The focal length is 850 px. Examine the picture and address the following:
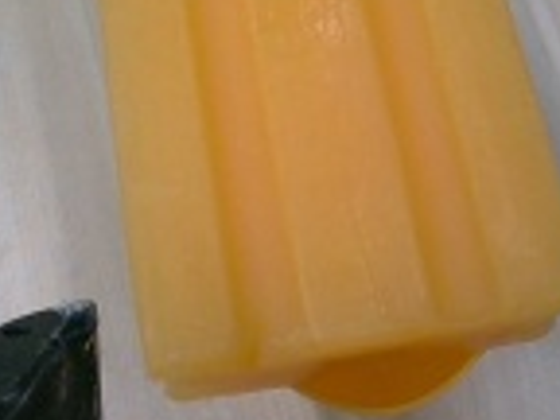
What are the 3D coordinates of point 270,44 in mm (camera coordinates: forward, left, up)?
(148, 1, 28)

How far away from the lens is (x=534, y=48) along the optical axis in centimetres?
24.4

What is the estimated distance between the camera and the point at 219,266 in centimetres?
13.4

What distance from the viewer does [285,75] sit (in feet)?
0.478

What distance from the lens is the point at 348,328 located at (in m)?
0.131

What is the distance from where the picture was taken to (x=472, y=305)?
0.435 feet

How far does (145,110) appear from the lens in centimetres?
14.4

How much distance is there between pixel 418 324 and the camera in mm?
132

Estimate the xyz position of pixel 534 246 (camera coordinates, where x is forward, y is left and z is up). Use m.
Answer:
(0.135, -0.041, -0.006)

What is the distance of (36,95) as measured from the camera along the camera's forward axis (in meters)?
0.246

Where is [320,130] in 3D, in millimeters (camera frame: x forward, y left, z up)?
(142, -7, 13)

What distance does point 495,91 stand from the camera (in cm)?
14.4
